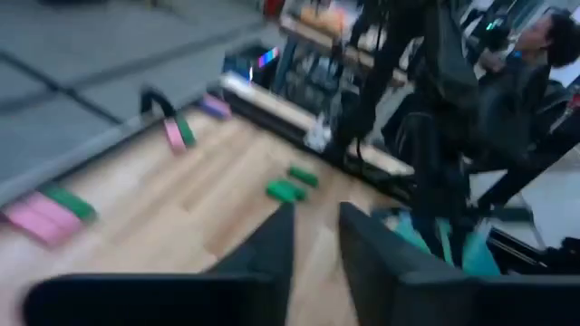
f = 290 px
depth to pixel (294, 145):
29.9 inches
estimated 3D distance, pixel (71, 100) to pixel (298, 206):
74.9 inches
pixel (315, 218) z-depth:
23.5 inches
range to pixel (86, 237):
16.5 inches
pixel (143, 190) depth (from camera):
20.0 inches
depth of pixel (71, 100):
71.3 inches
